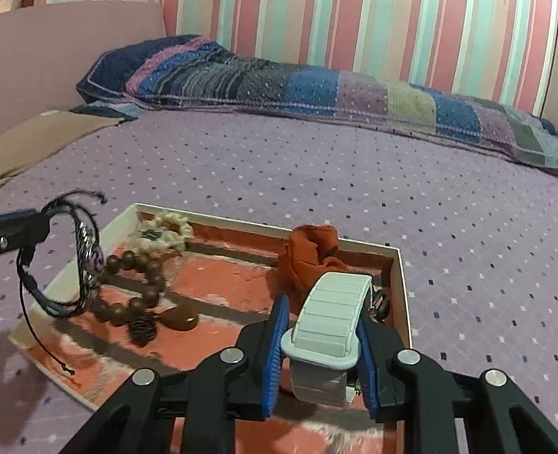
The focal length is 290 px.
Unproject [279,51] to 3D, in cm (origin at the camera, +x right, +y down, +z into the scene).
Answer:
(-2.5, -92.7, 136.0)

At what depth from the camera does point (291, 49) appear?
4.385ft

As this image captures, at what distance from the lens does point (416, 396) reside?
0.055m

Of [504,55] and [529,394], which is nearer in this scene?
[529,394]

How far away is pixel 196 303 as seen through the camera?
0.267 meters

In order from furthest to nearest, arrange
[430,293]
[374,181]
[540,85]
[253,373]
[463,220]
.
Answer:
[540,85] → [374,181] → [463,220] → [430,293] → [253,373]

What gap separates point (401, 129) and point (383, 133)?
0.214ft

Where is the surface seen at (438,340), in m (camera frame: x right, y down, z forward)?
(0.148, 0.109, 0.232)

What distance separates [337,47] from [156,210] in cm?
136.0

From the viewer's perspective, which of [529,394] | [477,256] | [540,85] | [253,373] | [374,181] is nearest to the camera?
[253,373]

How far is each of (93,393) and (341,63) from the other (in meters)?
1.565

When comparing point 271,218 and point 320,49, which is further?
point 320,49

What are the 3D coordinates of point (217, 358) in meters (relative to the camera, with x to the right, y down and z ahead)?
(-0.018, 0.037, 0.076)

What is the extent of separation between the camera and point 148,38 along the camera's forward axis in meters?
1.280

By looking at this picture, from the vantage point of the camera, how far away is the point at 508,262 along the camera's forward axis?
32.3 cm

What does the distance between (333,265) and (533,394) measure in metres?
0.243

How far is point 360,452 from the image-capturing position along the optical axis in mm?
153

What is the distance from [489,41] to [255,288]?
1639 mm

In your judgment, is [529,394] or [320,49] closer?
[529,394]

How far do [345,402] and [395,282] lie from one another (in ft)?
0.639

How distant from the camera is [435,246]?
0.352m

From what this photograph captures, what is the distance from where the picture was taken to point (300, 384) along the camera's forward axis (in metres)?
0.097

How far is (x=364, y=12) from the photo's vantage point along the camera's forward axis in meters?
1.129
